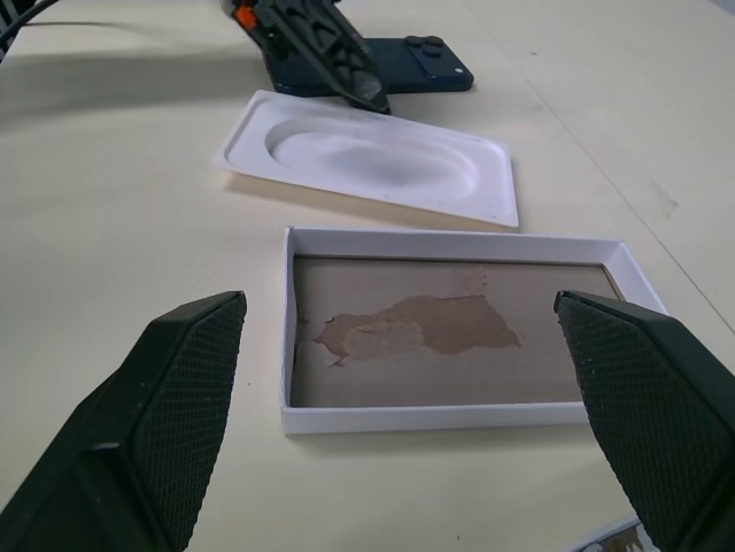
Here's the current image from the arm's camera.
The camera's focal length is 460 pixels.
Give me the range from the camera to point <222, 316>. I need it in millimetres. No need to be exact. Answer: 88 millimetres
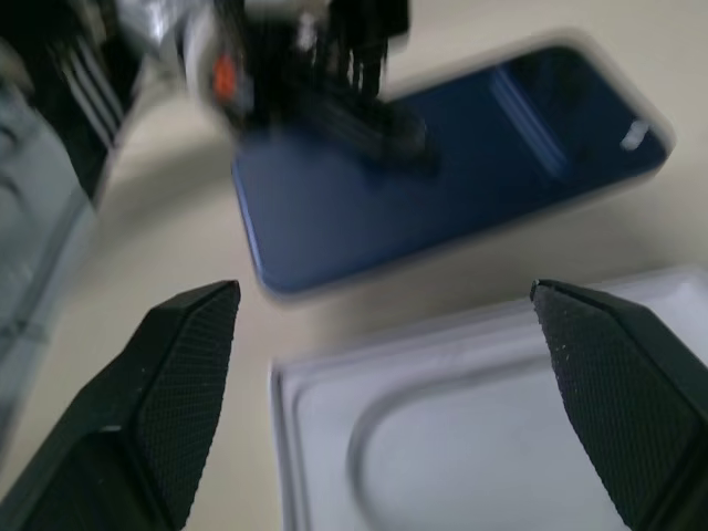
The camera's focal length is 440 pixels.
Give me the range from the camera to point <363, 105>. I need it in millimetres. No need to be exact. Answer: 177 millimetres
